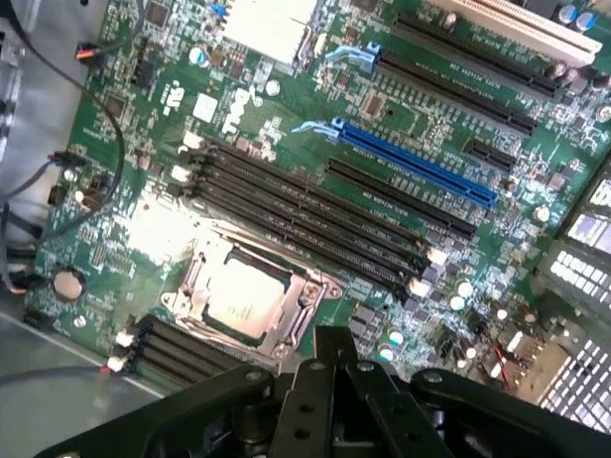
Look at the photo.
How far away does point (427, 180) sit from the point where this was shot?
Close to 21.9cm.
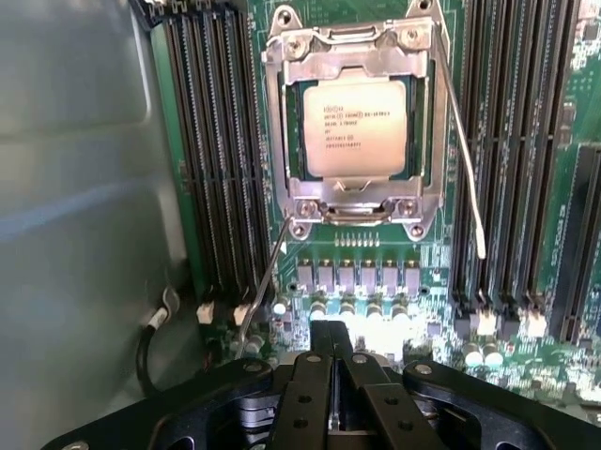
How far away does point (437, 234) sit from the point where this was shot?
Close to 17.2cm.
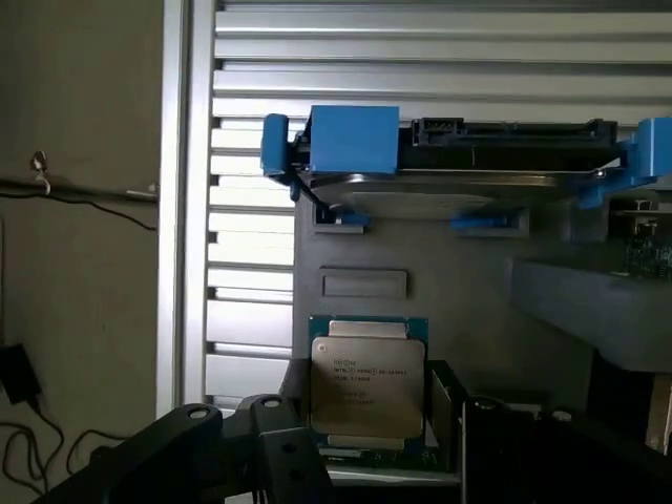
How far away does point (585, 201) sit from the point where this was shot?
Close to 14.5cm.
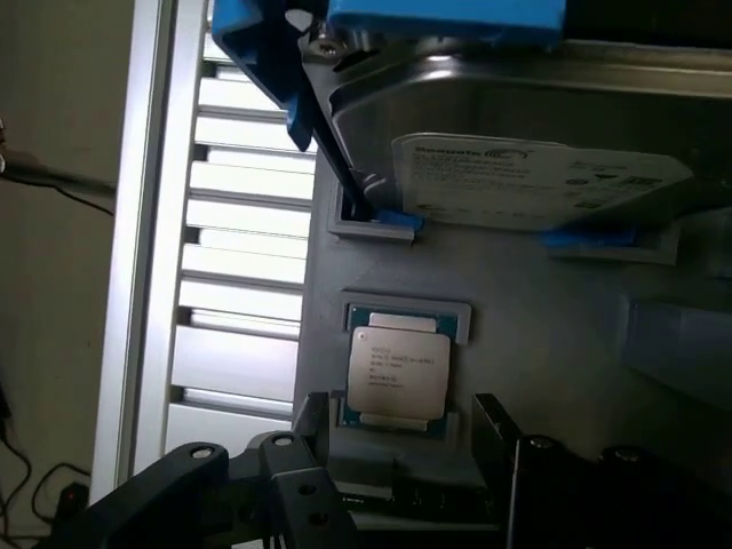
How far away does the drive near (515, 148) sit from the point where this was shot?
Close to 8.5cm.
